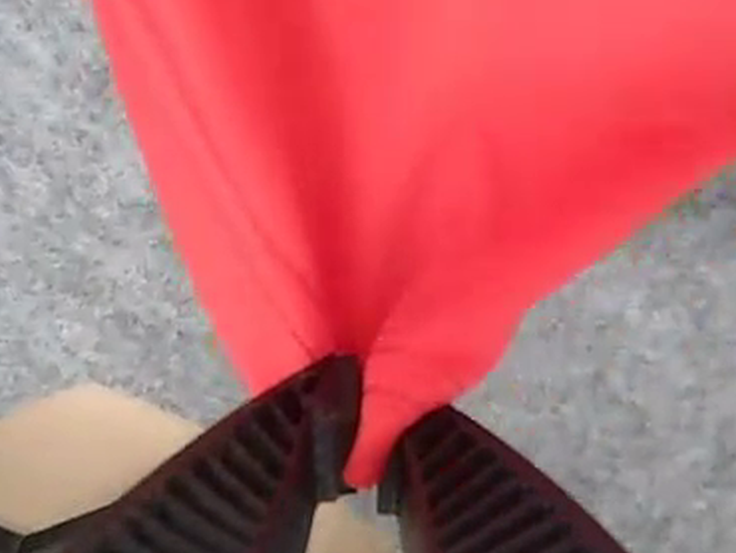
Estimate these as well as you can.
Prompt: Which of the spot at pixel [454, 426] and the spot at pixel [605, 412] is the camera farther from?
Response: The spot at pixel [605, 412].

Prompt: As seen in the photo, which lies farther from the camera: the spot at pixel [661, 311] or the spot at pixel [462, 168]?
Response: The spot at pixel [661, 311].

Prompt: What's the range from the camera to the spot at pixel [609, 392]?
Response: Approx. 17.7 centimetres.

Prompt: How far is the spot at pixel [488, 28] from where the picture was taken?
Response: Approx. 13.5 centimetres.

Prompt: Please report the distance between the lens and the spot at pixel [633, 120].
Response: Approx. 13.8 centimetres.

